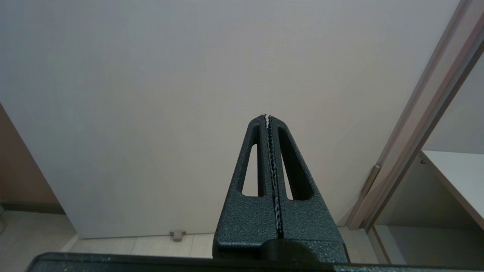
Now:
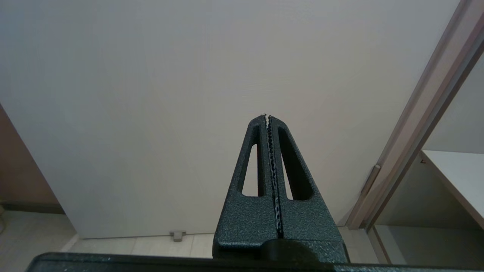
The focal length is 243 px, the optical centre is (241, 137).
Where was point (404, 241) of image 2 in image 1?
[404, 242]
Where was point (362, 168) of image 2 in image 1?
[362, 168]
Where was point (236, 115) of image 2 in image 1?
[236, 115]
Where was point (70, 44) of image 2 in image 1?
[70, 45]
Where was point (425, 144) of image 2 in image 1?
[424, 145]
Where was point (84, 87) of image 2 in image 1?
[83, 87]
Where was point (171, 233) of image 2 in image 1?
[171, 233]
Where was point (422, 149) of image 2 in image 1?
[422, 150]
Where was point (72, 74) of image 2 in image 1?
[72, 74]
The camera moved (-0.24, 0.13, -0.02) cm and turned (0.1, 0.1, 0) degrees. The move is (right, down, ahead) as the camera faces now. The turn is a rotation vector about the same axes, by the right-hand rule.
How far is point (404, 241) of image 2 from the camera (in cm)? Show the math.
Match in image 1: (404, 242)
Lens distortion: small
Without the rotation = (404, 242) rotated by (-0.1, -0.1, 0) degrees = (404, 242)
Disparity in y = 242 - 241 = 1 px, too small to triangulate
Estimated depth ≈ 85.6 cm
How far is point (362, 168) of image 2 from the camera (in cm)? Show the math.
Match in image 1: (362, 168)
Lens distortion: small
Without the rotation = (362, 168) rotated by (-0.1, -0.1, 0) degrees = (361, 168)
Disparity in x = 361 - 362 = -1 px, too small to triangulate
Estimated depth ≈ 70.9 cm
